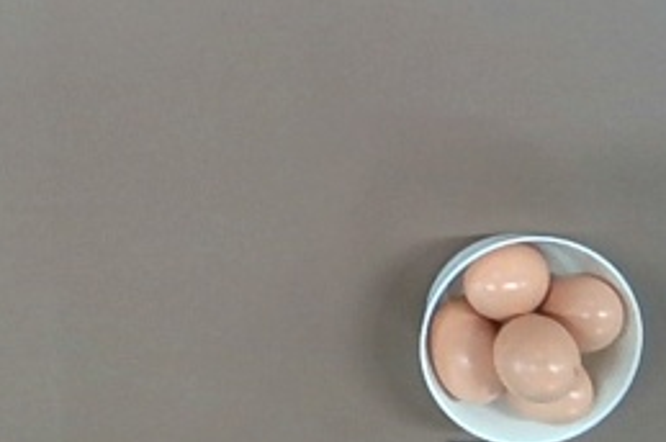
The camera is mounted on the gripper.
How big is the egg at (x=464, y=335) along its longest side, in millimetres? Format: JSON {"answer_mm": 55}
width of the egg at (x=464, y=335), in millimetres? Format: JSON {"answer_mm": 32}
